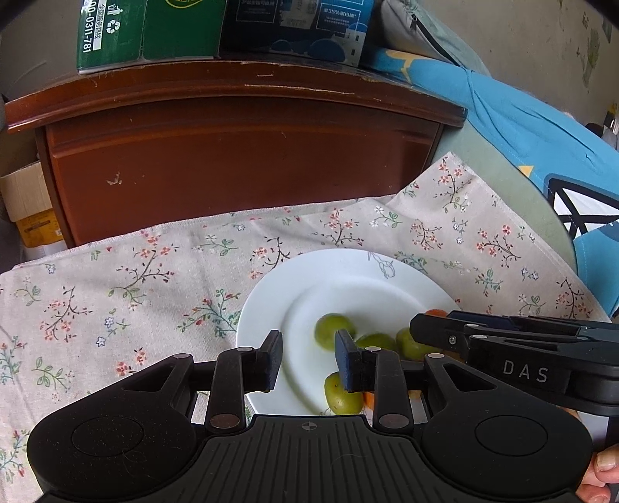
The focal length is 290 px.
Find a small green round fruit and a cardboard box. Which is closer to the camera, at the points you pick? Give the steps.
Small green round fruit: at (381, 337), depth ≈ 19.3 cm
Cardboard box: at (327, 30), depth ≈ 34.4 cm
Depths: 19.3 < 34.4
Closer to the camera: small green round fruit
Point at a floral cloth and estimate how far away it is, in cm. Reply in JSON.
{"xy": [93, 313], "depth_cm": 18.6}
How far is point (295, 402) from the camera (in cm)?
17.1
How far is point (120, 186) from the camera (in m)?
0.21
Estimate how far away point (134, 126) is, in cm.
17.9
